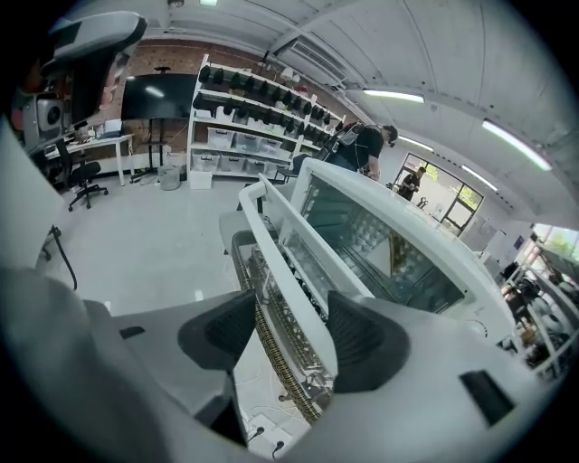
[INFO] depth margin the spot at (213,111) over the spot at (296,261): 4.6 ft.
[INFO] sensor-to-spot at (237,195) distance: 7.0 ft.
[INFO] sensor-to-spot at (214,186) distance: 7.1 ft.
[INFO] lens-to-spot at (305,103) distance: 7.2 ft.
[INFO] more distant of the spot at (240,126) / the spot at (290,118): The spot at (290,118).
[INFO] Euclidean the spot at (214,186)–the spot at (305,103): 7.8 ft.
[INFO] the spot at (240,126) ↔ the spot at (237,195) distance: 4.0 ft.
